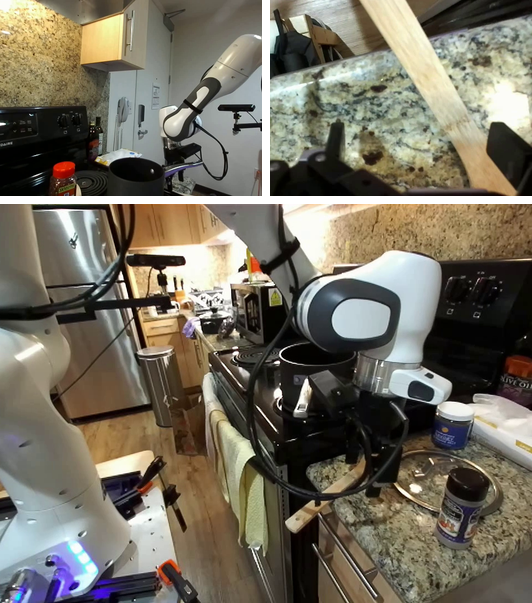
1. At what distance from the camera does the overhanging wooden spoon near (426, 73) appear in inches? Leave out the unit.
6.8
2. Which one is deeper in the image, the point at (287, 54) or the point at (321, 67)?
point at (287, 54)
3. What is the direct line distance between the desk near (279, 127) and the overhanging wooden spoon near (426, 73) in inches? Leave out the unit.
4.3
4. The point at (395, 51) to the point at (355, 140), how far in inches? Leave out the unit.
2.7
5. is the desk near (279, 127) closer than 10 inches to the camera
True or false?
True
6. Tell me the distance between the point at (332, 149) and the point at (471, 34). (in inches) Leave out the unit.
4.7
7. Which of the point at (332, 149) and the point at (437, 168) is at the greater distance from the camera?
point at (437, 168)
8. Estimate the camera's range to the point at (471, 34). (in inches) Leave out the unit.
7.2
